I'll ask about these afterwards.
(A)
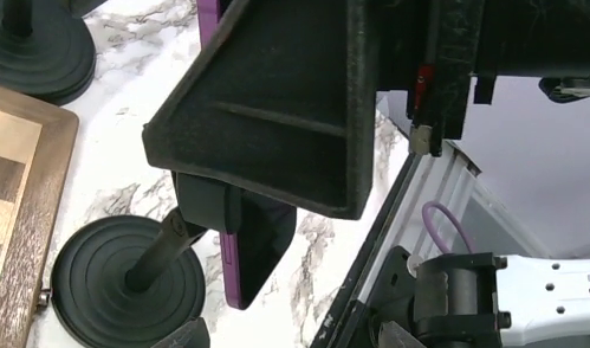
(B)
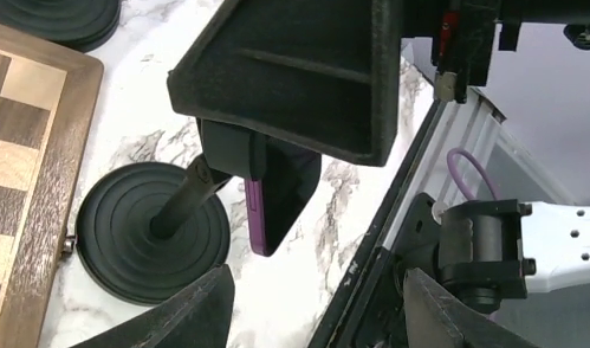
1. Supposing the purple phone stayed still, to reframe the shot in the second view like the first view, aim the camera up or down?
up
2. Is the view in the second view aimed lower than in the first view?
yes
